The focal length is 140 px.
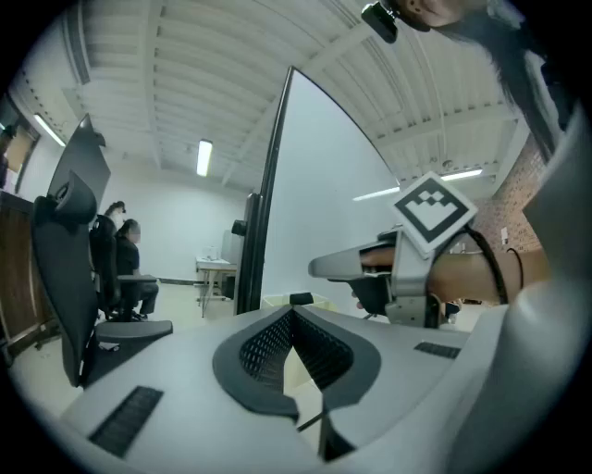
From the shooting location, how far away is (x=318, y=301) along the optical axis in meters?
0.355

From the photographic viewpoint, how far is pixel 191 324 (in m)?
1.342

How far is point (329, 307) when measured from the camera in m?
0.341
